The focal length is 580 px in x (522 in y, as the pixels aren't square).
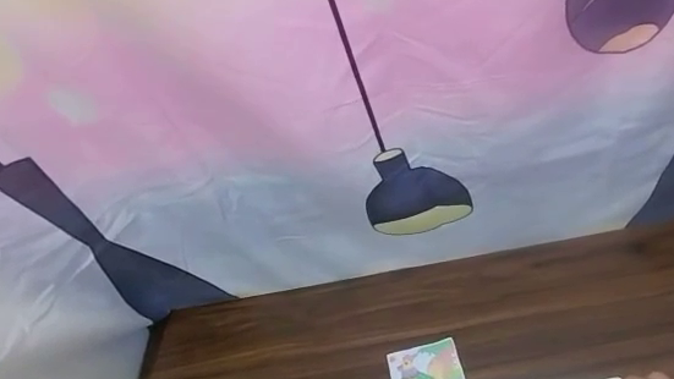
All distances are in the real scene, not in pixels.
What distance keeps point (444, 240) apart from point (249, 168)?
23.6cm

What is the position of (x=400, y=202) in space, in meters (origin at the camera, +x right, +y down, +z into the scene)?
(0.065, 0.015, 0.596)

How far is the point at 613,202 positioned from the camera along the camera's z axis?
2.012ft

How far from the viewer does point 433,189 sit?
589 mm

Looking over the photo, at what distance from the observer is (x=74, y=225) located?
604 mm

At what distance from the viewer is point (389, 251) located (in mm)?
694

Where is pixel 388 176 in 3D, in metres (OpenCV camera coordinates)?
(0.050, -0.014, 0.566)

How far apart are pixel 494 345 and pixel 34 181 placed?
46.6 cm

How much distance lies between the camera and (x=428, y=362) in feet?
1.997

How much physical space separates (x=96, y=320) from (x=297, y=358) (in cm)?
21.9

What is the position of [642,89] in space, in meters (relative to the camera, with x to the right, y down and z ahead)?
(0.269, -0.101, 0.493)

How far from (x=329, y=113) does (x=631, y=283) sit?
1.284ft

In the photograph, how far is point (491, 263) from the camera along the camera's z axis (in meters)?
0.687

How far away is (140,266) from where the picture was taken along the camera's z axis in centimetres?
68.6

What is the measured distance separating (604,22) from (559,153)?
0.153 m

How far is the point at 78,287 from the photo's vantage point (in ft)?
2.105

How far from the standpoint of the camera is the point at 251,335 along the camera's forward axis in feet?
2.377
